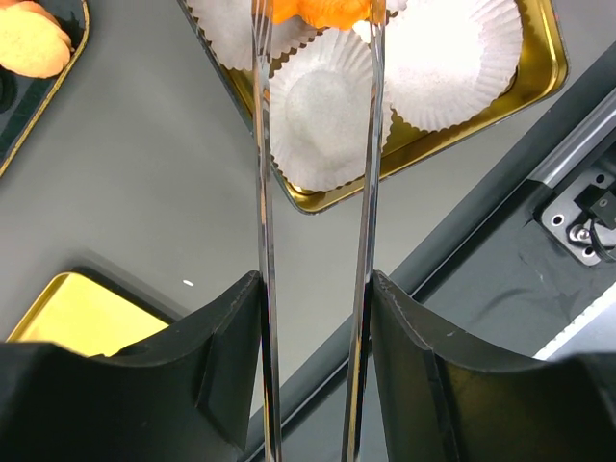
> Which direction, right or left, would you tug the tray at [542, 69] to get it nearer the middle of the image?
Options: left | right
left
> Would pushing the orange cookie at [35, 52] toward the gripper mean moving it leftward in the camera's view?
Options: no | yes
no
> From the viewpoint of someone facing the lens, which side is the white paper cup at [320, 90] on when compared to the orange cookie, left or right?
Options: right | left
left
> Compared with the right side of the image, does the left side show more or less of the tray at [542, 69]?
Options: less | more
less
